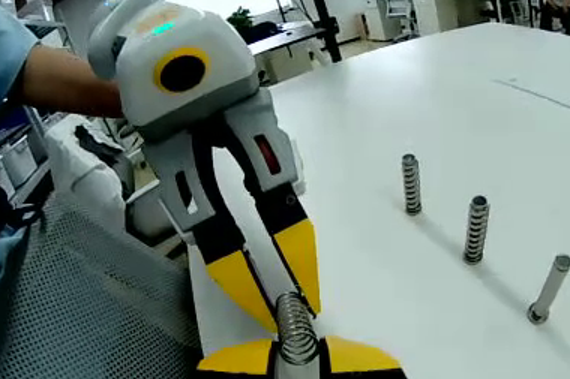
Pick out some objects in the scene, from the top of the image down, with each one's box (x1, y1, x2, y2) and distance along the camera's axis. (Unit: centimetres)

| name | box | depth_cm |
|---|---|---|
| green potted plant | [226, 6, 254, 37] | 271.6 |
| white desk | [249, 21, 322, 84] | 276.2 |

